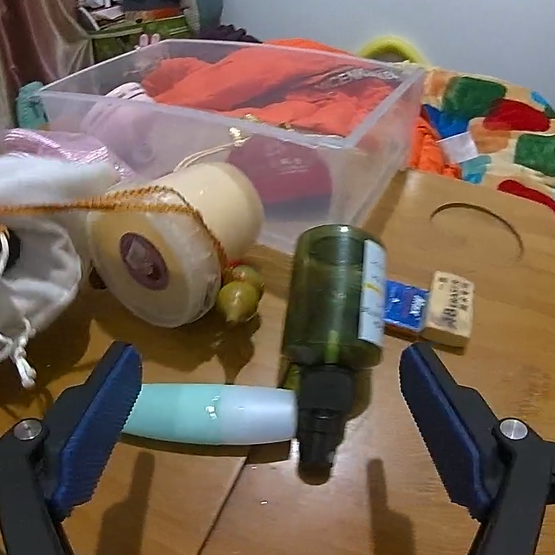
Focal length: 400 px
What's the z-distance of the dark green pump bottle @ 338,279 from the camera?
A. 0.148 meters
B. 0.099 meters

A

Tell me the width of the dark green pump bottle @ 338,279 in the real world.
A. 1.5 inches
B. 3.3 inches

A

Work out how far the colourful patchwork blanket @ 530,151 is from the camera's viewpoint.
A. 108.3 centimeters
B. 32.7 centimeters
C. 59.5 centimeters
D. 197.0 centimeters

C

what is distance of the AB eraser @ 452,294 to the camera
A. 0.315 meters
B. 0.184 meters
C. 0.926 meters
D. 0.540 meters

B

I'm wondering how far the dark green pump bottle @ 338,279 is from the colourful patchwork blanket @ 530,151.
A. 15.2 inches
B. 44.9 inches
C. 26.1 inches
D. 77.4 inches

C

